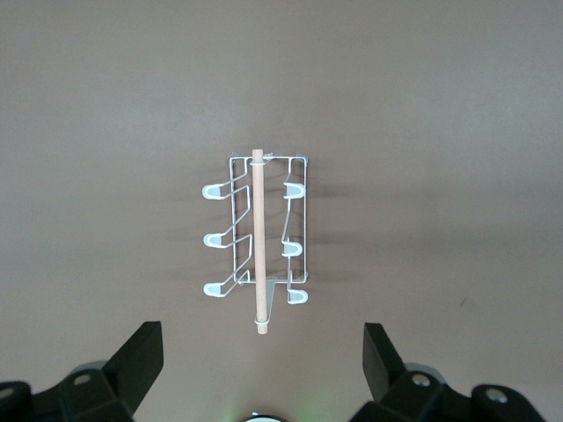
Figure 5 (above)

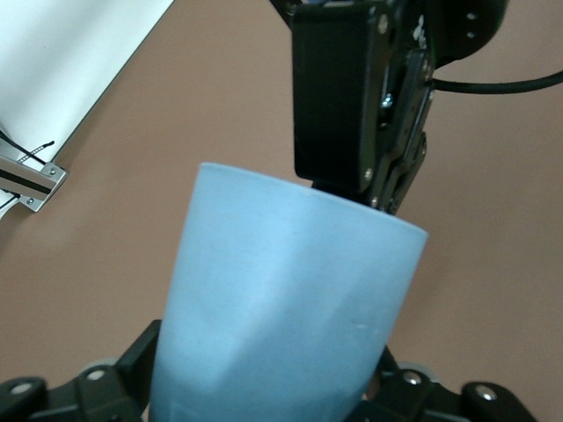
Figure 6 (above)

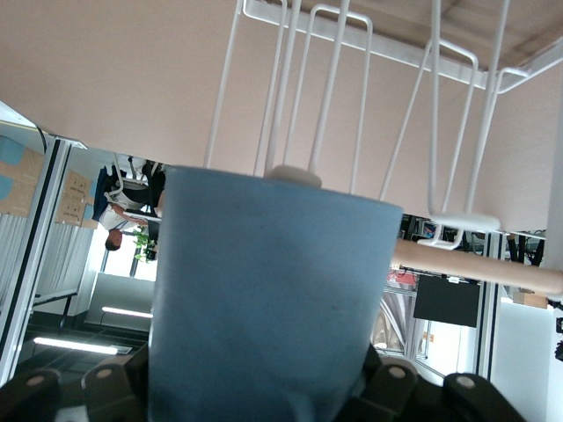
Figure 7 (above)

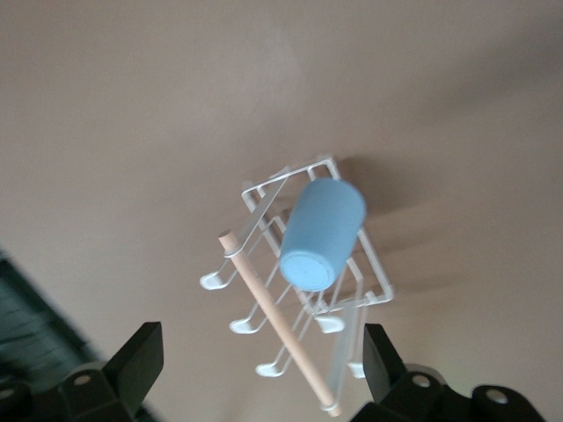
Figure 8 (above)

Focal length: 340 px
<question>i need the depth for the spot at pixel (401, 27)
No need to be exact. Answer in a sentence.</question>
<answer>That's 13 inches.</answer>
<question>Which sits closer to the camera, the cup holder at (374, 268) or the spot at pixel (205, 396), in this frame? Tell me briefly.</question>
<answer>The cup holder at (374, 268), by the look of it.</answer>
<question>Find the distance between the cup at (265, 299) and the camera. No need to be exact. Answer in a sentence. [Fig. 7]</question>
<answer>The cup at (265, 299) sits about 3 inches away.</answer>
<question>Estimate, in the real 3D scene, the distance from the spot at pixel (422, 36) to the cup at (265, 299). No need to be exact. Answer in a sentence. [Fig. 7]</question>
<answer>It's about 10 inches.</answer>
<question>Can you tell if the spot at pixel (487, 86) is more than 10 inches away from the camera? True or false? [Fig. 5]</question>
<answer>true</answer>
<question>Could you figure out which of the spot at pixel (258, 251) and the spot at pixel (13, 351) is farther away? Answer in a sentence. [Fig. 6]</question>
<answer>The spot at pixel (13, 351) is further.</answer>
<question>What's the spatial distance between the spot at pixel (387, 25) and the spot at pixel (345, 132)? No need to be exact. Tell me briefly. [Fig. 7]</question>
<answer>approx 8 inches</answer>
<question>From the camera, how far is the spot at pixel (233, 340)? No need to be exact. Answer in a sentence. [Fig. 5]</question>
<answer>The spot at pixel (233, 340) sits about 26 inches away.</answer>
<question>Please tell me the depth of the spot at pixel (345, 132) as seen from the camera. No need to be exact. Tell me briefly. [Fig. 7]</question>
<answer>About 18 inches from the camera.</answer>
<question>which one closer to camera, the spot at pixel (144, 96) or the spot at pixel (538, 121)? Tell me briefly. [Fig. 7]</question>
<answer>the spot at pixel (538, 121)</answer>
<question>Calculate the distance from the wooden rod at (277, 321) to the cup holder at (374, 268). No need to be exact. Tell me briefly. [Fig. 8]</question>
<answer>approx 8 inches</answer>
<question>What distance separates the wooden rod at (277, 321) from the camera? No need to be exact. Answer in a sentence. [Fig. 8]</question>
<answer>Its depth is about 13 inches.</answer>
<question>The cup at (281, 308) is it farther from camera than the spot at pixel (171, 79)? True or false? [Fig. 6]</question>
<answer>false</answer>
